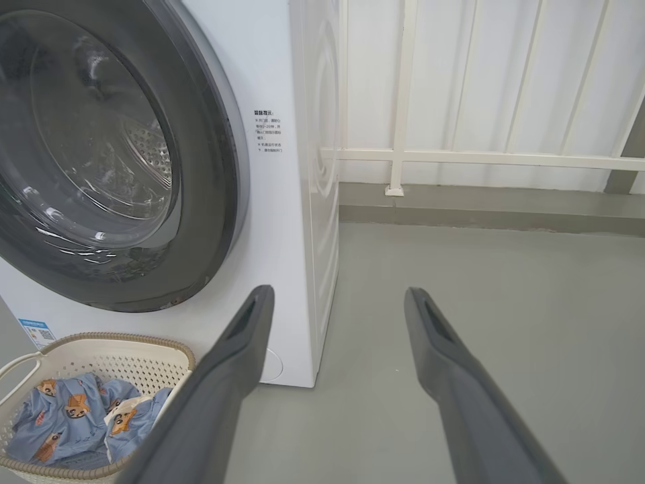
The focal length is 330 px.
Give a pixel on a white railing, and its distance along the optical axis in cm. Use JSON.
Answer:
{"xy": [503, 160], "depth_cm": 114.1}

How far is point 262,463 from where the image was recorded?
0.515 m

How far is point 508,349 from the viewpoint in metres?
0.692

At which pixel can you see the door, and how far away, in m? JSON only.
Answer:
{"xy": [215, 134], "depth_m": 0.336}

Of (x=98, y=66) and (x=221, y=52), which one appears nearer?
(x=221, y=52)

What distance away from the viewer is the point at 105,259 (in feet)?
1.604

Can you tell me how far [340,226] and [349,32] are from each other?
0.629 m

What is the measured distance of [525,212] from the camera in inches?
43.87

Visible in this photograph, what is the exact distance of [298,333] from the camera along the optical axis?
531 mm

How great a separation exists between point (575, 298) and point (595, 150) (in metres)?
0.616

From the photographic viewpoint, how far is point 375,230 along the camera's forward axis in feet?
3.847

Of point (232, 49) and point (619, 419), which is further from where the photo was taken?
point (619, 419)

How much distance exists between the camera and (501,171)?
1.262 m

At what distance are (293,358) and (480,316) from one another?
47.3 cm

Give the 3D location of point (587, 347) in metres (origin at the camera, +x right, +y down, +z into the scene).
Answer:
(0.558, 0.223, 0.684)

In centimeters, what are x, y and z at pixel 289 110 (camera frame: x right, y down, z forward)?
(-3.6, -14.2, 36.0)

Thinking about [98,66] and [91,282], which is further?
[91,282]

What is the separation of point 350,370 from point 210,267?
1.227ft

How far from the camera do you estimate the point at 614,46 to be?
37.29 inches
